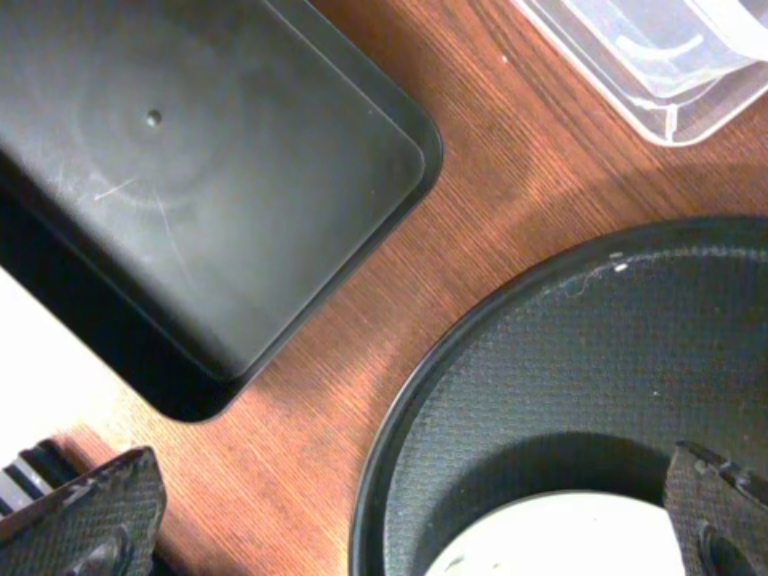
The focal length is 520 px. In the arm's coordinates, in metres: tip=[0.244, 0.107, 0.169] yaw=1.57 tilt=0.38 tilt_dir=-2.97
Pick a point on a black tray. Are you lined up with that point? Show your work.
Black tray: at (717, 333)
Where the gripper would land: (440, 324)
Error right in the image ≈ 0.142 m
Error up in the image ≈ -0.001 m
Image right, in the arm's axes = (cos(yaw), sin(yaw)) = (cos(1.57), sin(1.57)) = (0.001, 1.000)
Image up, in the arm's axes = (-sin(yaw), cos(yaw)) = (-1.000, 0.001)
Move = error right × image right + error up × image up = 0.142 × (0.001, 1.000) + (-0.001) × (-1.000, 0.001) = (0.001, 0.142) m
Target = tip + move = (0.244, 0.107) + (0.001, 0.142) = (0.245, 0.249) m
Length of the move = √(0.001² + 0.142²) = 0.142 m
Lined up (within 0.02 m)? 0.142 ≥ 0.02, so no
